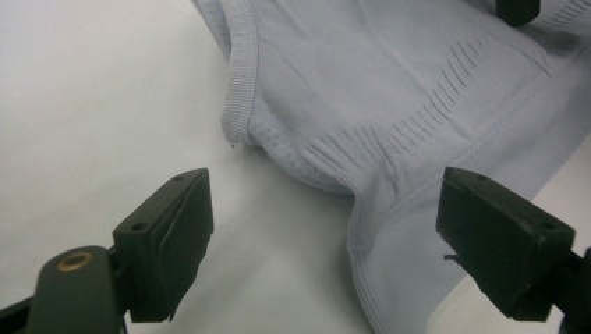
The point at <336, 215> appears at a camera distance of 15.1 cm.
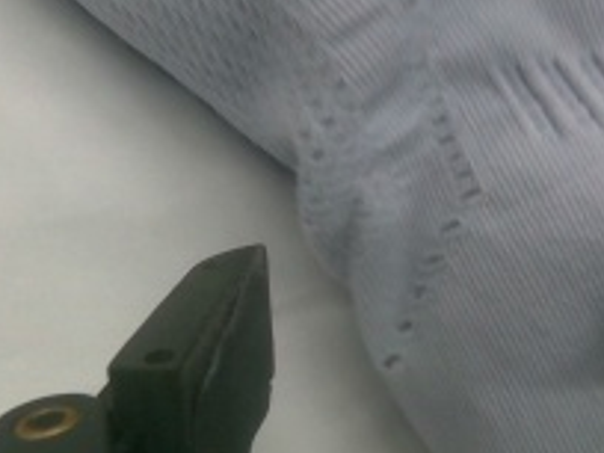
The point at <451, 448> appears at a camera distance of 9.4 cm.
